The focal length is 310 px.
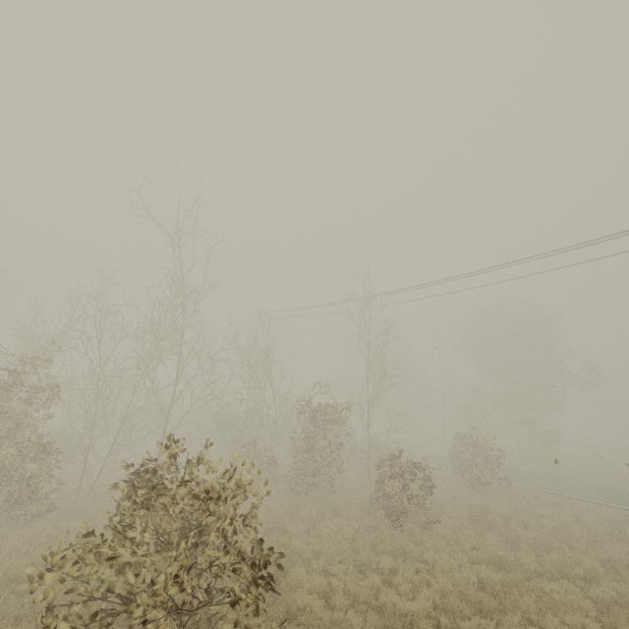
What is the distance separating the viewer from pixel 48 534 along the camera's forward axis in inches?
370

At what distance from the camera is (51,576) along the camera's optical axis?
165 inches

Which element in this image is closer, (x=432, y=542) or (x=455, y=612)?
(x=455, y=612)

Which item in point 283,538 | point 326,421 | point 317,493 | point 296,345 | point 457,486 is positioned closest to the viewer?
point 283,538

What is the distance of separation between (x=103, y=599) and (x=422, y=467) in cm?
1050

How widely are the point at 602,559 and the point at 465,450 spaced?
815 cm

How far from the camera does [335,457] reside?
14.6 meters

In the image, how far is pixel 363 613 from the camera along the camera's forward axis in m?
6.93

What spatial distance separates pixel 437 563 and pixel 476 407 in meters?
27.1

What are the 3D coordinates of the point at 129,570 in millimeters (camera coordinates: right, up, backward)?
(-2616, -3616, -4441)

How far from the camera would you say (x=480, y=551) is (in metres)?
9.42

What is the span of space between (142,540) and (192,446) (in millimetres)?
20629

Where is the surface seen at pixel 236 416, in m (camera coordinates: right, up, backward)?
(-4.76, -6.20, -19.17)

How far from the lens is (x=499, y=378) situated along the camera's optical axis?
32.7m

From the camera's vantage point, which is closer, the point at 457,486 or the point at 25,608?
the point at 25,608

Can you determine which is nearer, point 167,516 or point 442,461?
point 167,516

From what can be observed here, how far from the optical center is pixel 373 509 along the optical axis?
13.0m

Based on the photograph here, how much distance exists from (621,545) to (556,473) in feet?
56.5

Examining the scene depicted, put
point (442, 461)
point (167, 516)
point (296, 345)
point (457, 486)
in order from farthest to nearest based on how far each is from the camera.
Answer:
1. point (296, 345)
2. point (442, 461)
3. point (457, 486)
4. point (167, 516)

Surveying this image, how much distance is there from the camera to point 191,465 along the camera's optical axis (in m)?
5.35
